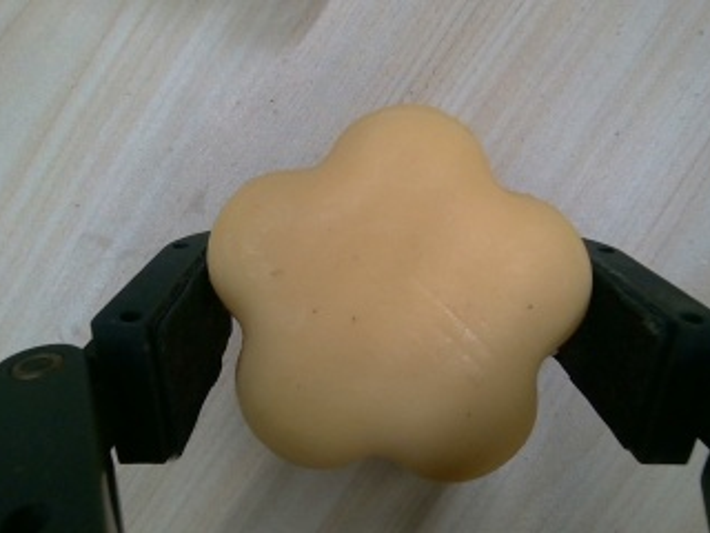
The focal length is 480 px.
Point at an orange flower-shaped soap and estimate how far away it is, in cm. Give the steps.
Position in the image: (400, 276)
Endpoints: (266, 444), (498, 187)
Size in pixels = √((498 - 266)² + (444 - 187)²) = 346 px
True size ≈ 5.6 cm
Distance from the camera = focal length · true size / size in pixels = 480 · 5.6 / 346 = 7.8 cm
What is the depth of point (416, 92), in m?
0.13
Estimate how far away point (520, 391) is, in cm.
7.5
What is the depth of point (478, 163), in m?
0.08
